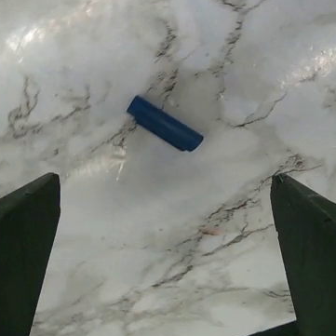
The distance from the fingertips to the blue cap at (165,123) is 4.9 centimetres.
